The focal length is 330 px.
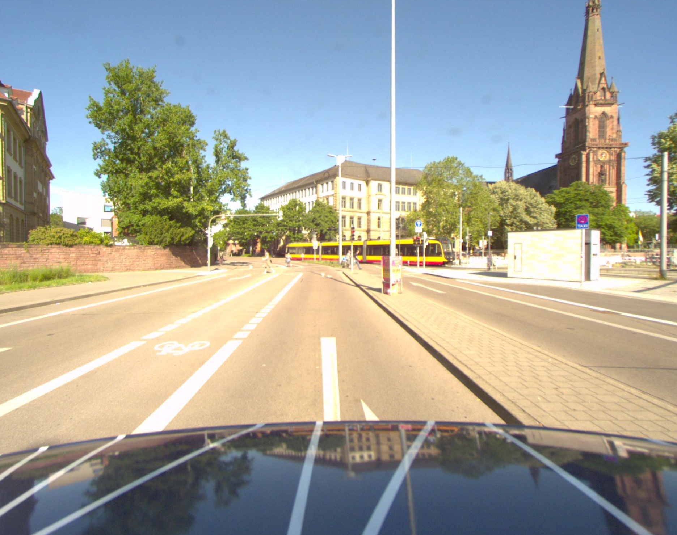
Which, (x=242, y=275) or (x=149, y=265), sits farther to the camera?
(x=149, y=265)

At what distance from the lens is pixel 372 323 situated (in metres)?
7.85

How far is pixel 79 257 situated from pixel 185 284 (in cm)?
1144

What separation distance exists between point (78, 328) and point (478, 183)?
64157 mm

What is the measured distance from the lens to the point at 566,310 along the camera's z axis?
10.4m

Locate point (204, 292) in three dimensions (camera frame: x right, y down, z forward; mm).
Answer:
(-6133, 1121, 14672)

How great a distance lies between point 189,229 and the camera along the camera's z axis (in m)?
31.2

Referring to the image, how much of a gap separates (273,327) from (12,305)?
32.1 ft

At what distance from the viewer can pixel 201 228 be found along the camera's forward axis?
3594 cm

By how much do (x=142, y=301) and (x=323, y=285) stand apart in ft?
26.5

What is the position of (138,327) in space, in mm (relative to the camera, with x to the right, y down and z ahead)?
(-4873, 1442, 7785)

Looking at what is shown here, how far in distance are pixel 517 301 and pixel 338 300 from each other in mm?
6282

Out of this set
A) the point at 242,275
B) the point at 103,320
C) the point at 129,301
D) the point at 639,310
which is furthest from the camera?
the point at 242,275

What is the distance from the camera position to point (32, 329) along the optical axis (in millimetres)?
7667

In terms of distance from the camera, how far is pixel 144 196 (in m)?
30.6

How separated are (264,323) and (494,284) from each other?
13822 millimetres

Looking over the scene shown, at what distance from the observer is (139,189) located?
32801 millimetres

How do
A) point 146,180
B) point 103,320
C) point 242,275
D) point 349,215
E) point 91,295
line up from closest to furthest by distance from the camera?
point 103,320 < point 91,295 < point 242,275 < point 146,180 < point 349,215

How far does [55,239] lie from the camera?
72.6ft

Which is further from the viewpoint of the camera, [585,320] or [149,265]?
[149,265]

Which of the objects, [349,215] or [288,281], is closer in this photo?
[288,281]

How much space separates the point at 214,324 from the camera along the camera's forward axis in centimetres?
798

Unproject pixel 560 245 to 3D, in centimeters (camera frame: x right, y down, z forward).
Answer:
(1194, -122, 1853)
